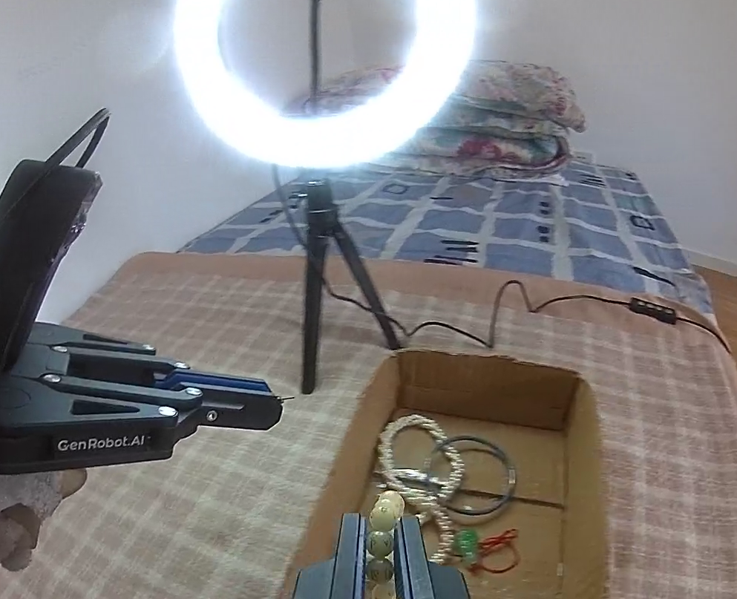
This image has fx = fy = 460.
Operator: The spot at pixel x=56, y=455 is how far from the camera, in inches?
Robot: 4 in.
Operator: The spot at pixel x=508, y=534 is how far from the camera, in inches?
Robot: 11 in.
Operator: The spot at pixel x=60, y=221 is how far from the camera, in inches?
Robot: 5 in.
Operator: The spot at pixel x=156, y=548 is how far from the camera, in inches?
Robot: 11 in.
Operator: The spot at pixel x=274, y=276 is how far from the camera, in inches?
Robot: 27 in.
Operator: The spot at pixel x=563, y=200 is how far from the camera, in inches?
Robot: 39 in.
